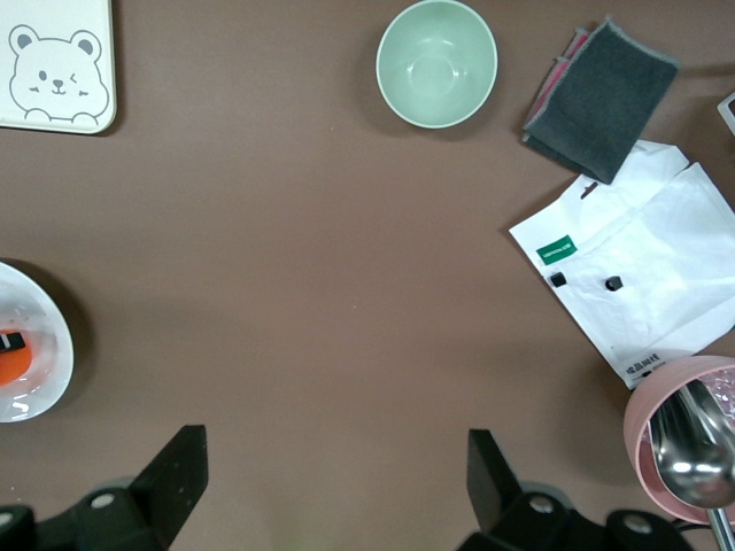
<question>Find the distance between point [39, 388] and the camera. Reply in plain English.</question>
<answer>In this image, the depth of point [39, 388] is roughly 581 mm.</answer>
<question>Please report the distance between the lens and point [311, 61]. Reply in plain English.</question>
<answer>The z-distance from the camera to point [311, 61] is 496 mm.</answer>
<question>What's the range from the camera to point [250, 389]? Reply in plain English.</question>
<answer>From the viewpoint of this photo, point [250, 389] is 593 mm away.</answer>
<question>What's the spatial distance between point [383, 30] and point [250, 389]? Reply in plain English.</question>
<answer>From point [383, 30] to point [250, 389] it is 469 mm.</answer>
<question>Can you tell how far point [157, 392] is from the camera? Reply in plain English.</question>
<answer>By my estimate, point [157, 392] is 599 mm from the camera.</answer>
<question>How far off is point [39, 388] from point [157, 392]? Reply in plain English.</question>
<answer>As the crow flies, point [157, 392] to point [39, 388] is 150 mm.</answer>
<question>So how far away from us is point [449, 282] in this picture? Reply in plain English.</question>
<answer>By my estimate, point [449, 282] is 548 mm from the camera.</answer>
